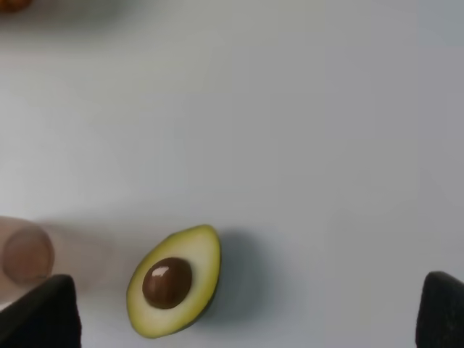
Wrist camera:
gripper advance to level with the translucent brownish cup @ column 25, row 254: 161mm.
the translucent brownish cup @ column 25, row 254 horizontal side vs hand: Left.
